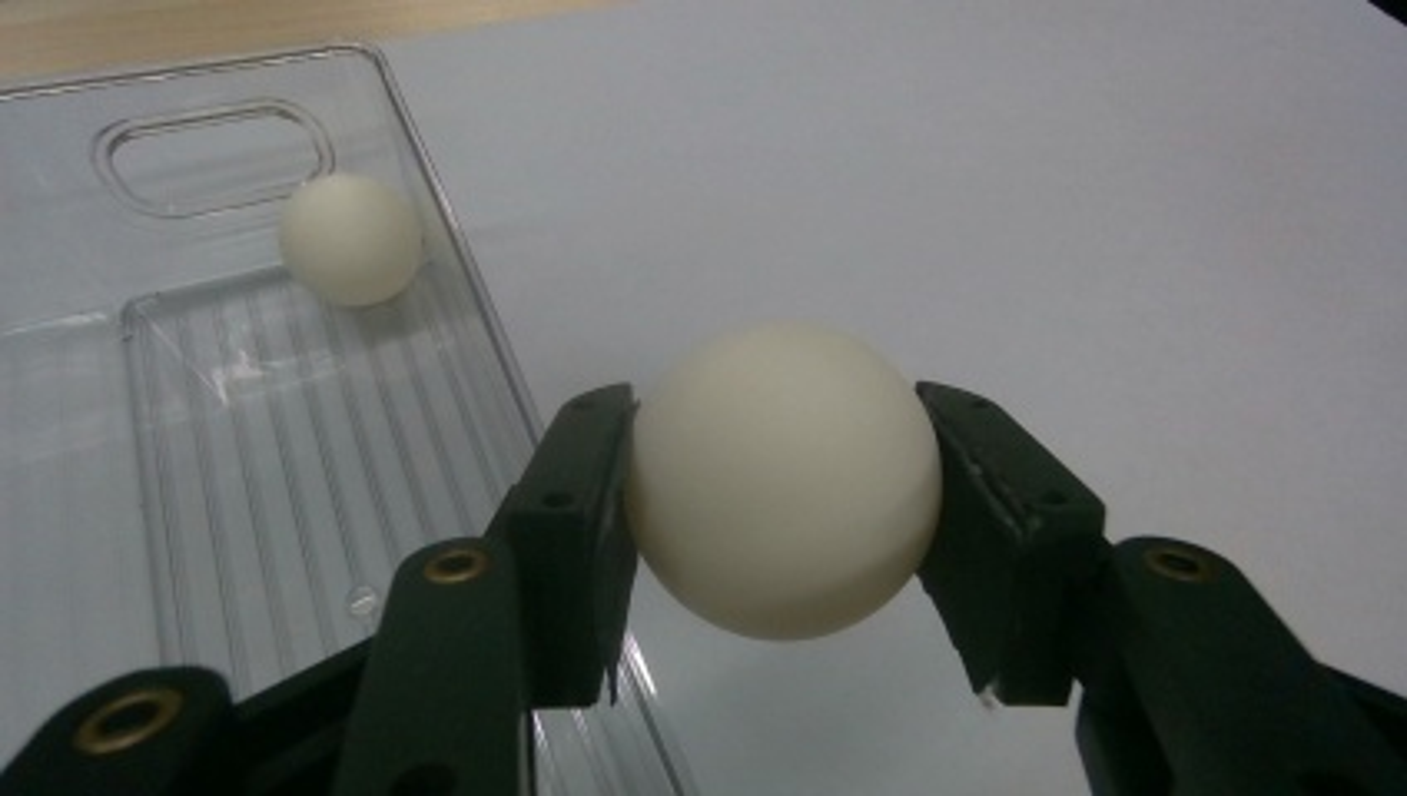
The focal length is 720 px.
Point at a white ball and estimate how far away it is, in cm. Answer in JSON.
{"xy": [350, 230], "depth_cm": 20.6}
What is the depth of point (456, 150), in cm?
27.5
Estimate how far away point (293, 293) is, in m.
0.231
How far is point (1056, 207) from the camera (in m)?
0.305
